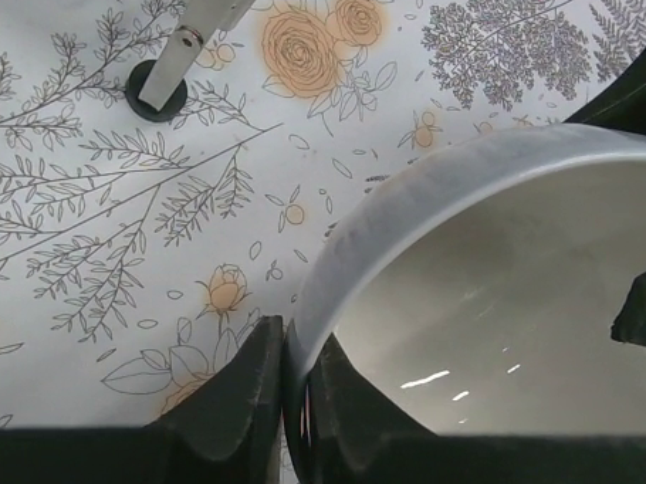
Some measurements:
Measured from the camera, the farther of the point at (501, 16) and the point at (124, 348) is the point at (501, 16).
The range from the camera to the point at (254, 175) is 9.5 inches.
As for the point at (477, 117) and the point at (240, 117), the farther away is the point at (477, 117).
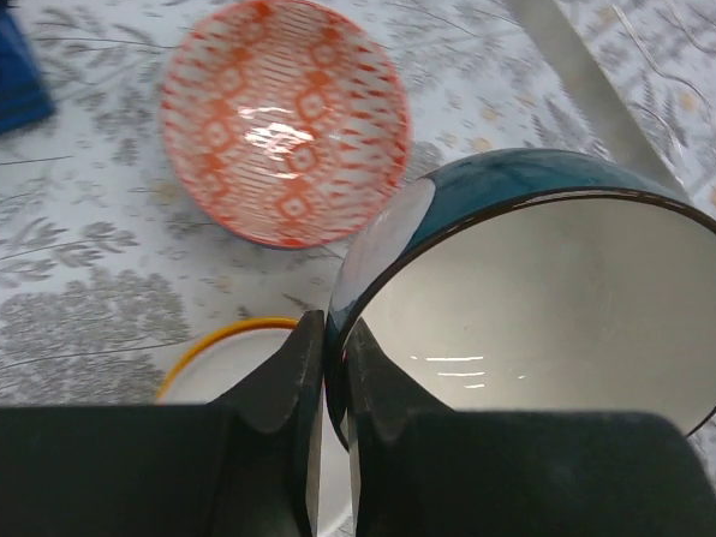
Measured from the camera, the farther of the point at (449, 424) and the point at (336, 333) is the point at (336, 333).
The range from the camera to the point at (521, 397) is 6.9 inches.
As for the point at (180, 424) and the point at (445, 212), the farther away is the point at (445, 212).
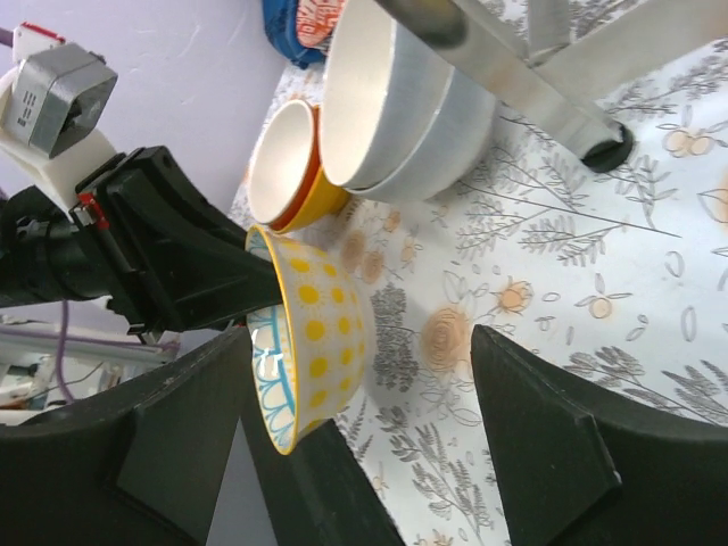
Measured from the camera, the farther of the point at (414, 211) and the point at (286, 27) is the point at (286, 27).
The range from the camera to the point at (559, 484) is 3.3 inches.
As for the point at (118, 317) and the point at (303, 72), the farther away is the point at (118, 317).
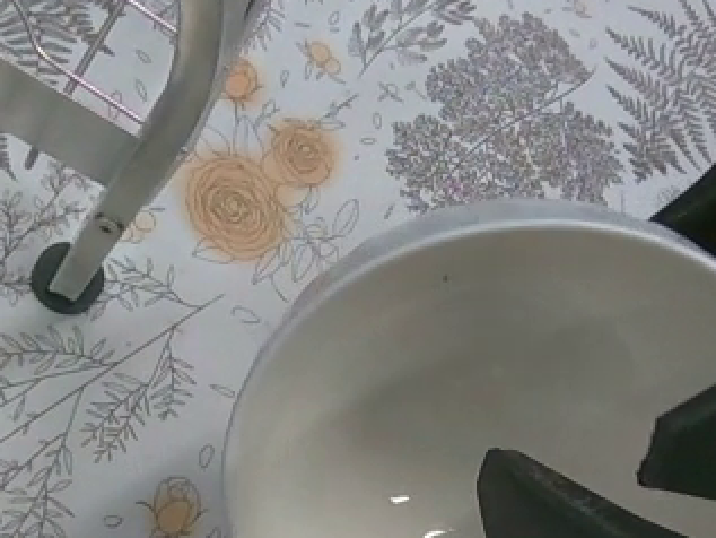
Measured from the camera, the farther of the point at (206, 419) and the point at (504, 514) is the point at (206, 419).
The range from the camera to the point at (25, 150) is 11.7 inches.
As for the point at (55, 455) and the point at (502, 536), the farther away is the point at (55, 455).
